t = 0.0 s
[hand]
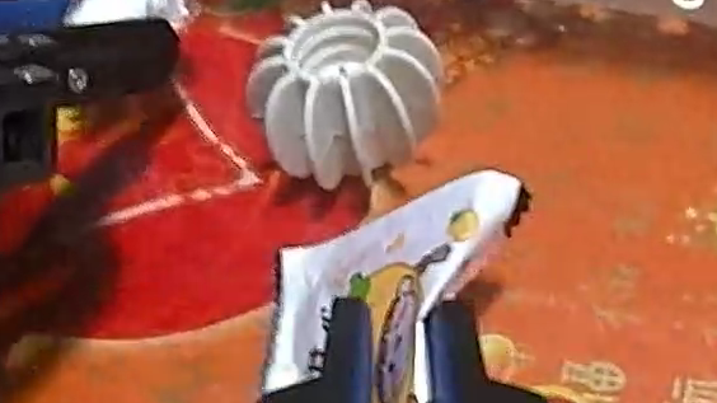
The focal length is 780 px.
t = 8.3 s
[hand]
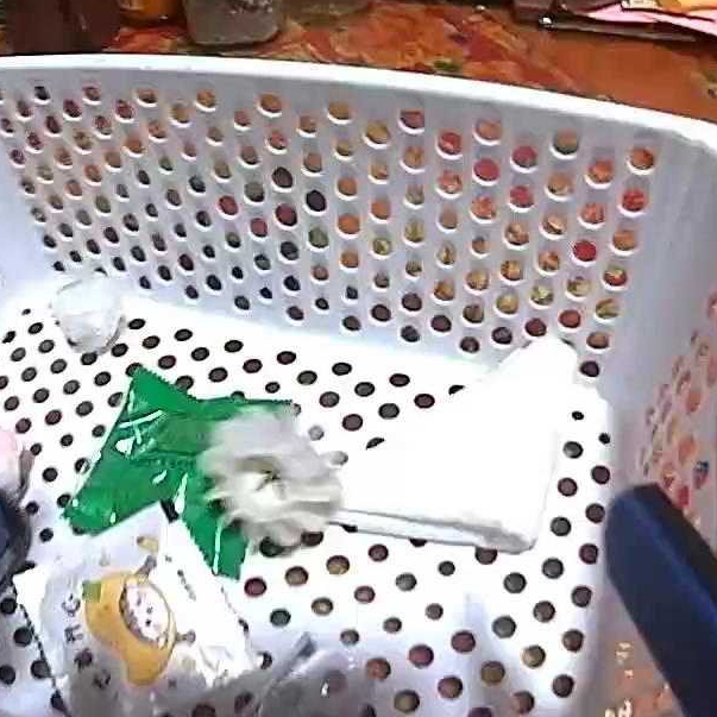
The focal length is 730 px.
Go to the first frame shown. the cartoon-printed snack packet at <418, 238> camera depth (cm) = 14.7
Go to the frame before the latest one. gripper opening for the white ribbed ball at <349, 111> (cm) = 4.2
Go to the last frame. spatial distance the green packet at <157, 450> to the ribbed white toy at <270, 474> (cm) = 4.7
